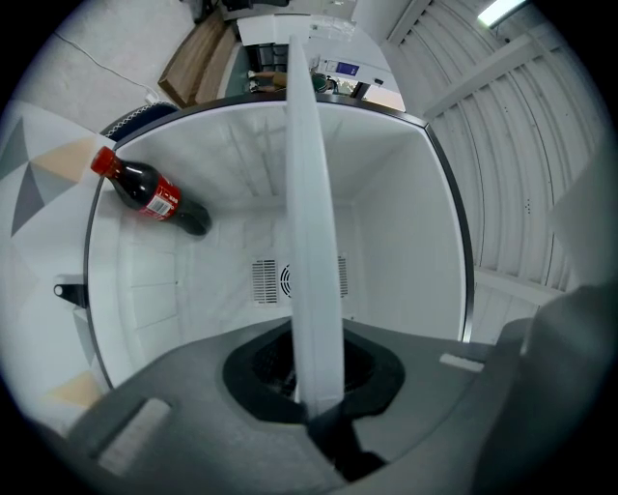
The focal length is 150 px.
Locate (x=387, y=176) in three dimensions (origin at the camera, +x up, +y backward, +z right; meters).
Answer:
(0.105, -0.197, 0.124)

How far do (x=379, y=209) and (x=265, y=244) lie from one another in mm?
229

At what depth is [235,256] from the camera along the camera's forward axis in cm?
28.6

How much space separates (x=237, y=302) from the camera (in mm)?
274

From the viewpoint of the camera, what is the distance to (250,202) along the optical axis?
11.54 inches

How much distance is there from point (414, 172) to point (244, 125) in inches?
8.19

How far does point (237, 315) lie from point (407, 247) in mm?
332

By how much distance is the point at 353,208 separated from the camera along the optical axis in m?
0.316

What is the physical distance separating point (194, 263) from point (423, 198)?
1.375 ft

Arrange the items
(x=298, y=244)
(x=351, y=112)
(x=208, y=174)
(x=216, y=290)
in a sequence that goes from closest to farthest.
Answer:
(x=298, y=244), (x=351, y=112), (x=208, y=174), (x=216, y=290)

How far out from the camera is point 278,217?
30.7 centimetres

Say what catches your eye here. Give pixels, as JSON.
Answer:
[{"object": "bottle", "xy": [150, 193]}]

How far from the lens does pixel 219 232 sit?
11.35 inches

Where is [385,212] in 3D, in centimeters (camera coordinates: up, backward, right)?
(5.1, -21.5, 12.5)

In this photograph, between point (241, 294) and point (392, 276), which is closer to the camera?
point (392, 276)

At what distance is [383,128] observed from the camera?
0.135 metres

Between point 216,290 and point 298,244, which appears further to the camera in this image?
point 216,290

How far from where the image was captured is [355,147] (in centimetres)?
16.9
